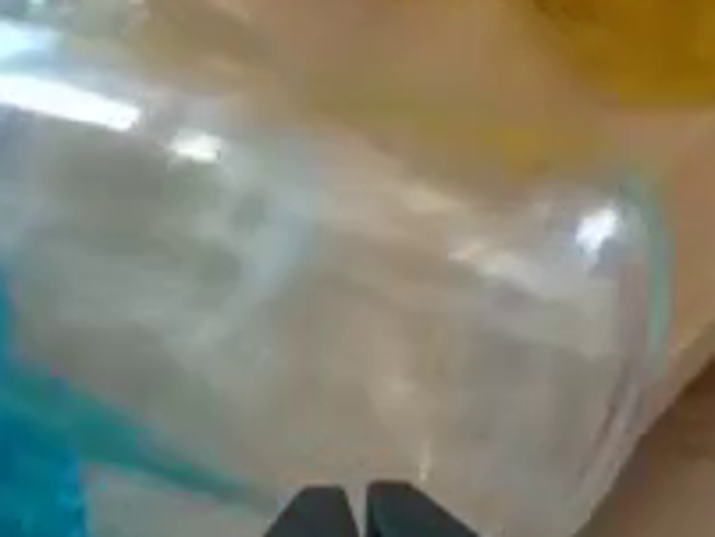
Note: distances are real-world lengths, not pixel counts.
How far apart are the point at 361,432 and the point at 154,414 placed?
0.103ft

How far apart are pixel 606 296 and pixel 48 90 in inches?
3.31

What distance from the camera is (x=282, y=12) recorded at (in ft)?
0.912

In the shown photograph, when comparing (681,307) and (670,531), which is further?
(670,531)

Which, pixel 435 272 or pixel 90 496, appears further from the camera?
pixel 90 496

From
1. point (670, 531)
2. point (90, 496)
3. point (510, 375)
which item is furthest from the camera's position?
point (670, 531)

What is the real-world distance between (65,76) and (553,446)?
8.8 centimetres

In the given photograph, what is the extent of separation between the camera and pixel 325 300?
0.169 meters

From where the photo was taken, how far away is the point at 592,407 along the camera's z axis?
0.164 meters

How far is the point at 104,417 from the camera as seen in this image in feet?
0.576

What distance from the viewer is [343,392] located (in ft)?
0.561

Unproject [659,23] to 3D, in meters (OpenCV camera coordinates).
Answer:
(0.048, -0.039, 0.194)

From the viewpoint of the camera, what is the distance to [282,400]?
6.78 inches

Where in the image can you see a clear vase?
(44, 119)

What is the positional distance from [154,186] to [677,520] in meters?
0.134

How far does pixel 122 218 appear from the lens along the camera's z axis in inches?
6.58

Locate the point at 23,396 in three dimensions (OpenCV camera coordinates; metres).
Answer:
(-0.052, 0.020, 0.173)

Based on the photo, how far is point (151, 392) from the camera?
0.173m
